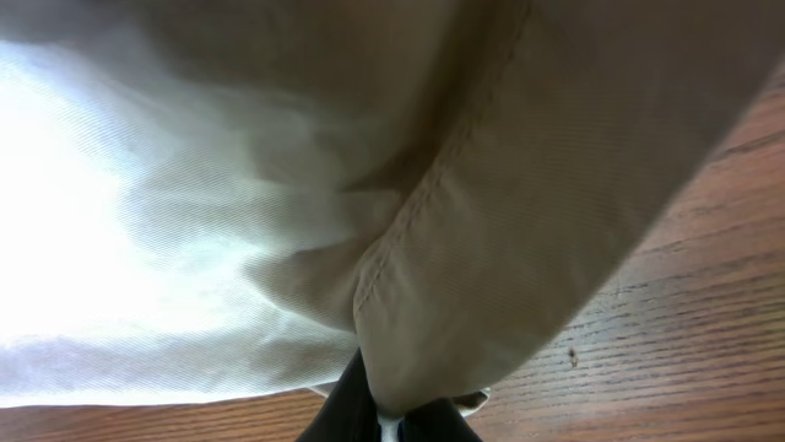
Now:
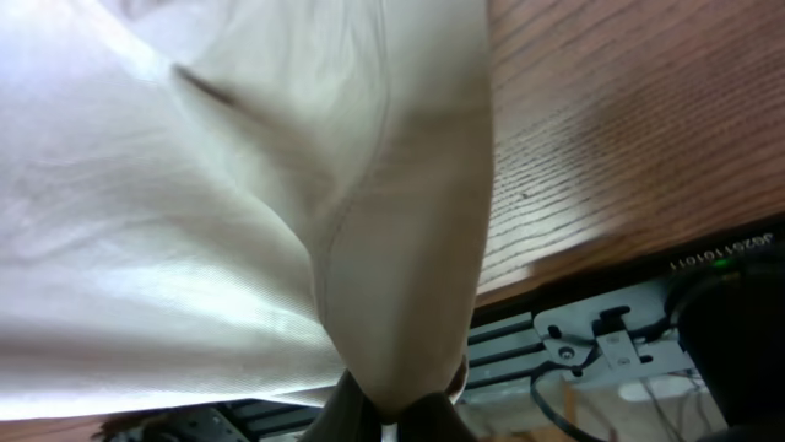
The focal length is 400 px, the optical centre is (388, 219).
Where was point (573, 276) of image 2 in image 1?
moved
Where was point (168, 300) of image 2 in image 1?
out of view
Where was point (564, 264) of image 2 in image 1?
moved
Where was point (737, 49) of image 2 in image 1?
out of view
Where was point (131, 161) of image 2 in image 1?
out of view
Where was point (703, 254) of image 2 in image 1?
moved
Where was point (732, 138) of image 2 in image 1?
out of view
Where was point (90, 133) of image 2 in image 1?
out of view
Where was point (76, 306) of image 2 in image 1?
out of view
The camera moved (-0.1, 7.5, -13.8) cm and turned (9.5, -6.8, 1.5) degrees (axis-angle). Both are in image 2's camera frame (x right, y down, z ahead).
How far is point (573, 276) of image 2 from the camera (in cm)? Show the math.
Match in image 1: it moved, so can't triangulate
Estimated depth ≈ 23.5 cm
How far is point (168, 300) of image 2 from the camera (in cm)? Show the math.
Match in image 1: out of view, so can't triangulate
Estimated depth ≈ 27.7 cm
